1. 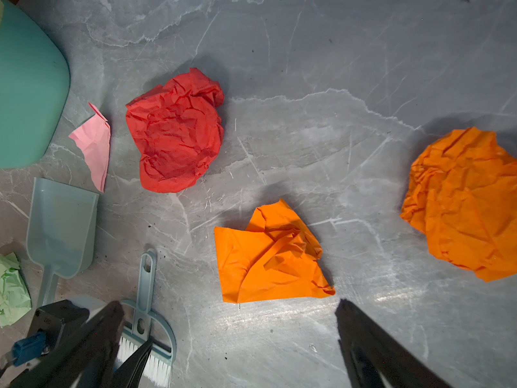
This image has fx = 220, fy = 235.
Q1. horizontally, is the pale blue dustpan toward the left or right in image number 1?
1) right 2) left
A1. 2

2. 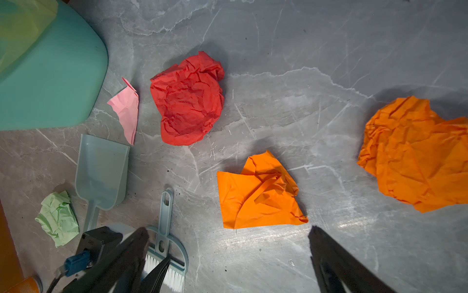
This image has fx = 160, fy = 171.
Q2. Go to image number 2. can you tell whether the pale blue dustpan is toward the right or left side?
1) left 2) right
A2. 1

